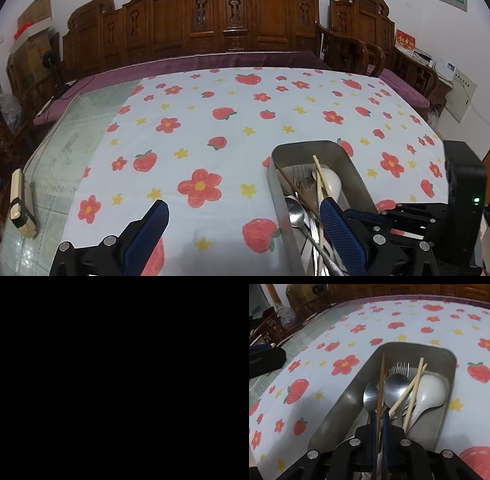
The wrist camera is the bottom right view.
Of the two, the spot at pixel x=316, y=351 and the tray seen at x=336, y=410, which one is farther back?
My answer is the spot at pixel x=316, y=351.

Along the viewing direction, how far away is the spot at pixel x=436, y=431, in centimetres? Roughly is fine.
I'd estimate 15 cm.

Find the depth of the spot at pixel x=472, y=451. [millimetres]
I'd estimate 112 mm.

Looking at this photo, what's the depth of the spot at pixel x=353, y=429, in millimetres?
Approximately 187 mm.

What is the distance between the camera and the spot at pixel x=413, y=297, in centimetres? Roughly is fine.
The depth is 90 cm.

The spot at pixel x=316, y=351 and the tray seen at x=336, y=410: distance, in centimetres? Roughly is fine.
Around 32 cm, point to point.

